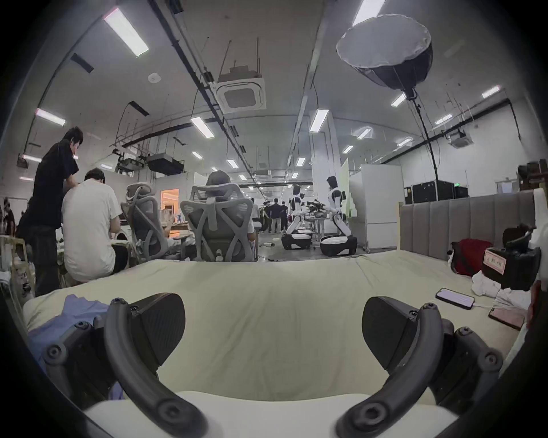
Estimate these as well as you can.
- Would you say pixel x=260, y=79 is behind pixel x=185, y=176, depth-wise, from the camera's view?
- No.
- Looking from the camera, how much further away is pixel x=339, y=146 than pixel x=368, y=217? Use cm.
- About 350 centimeters further away.
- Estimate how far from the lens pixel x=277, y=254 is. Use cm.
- I'd estimate 333 centimeters.
